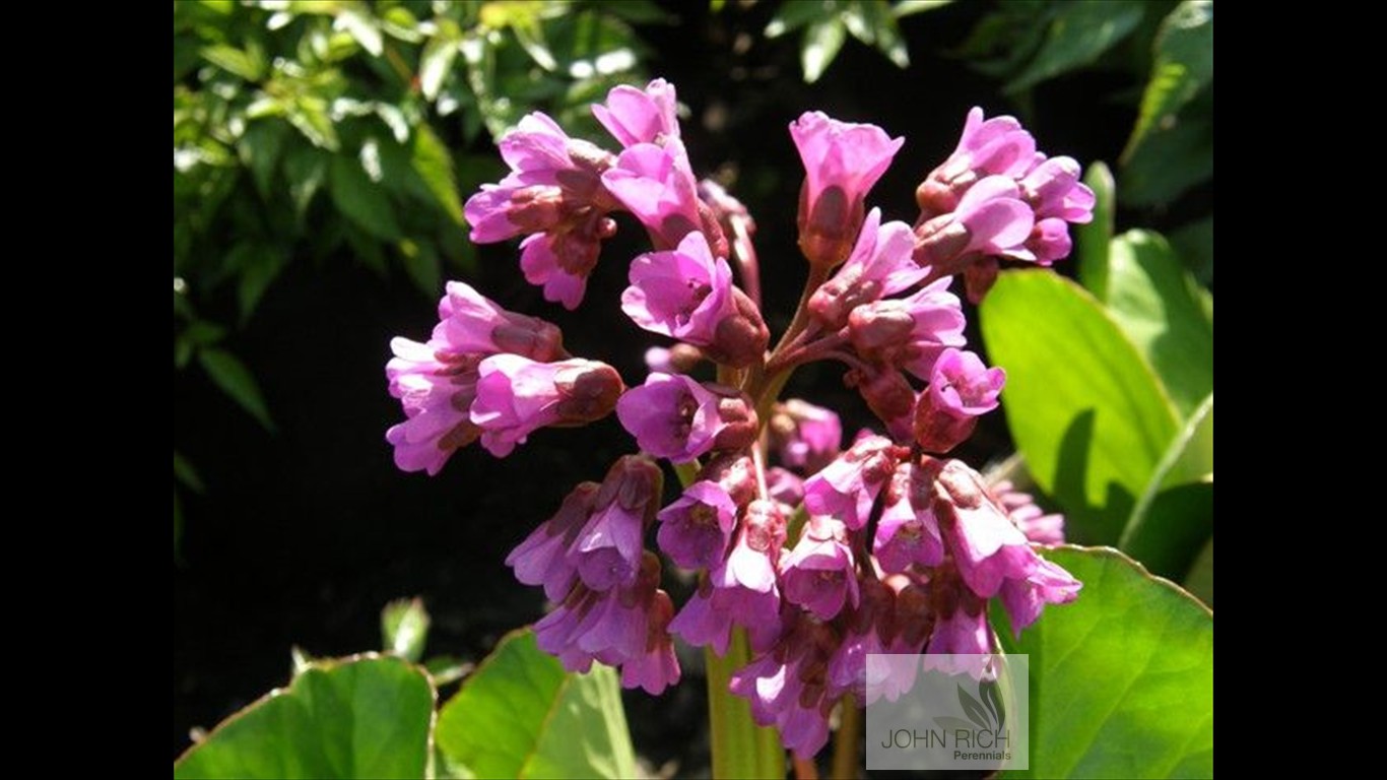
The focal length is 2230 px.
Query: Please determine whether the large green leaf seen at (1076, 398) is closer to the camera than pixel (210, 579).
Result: Yes
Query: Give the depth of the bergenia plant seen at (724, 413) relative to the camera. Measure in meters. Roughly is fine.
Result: It's about 0.41 m away.
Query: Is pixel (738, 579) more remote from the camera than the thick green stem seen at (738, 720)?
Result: No
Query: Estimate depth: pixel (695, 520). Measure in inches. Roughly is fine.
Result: Looks like 16 in.
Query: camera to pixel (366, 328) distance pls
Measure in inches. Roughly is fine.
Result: Close to 31 in.
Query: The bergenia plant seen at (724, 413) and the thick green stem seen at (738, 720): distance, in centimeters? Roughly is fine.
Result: approx 8 cm
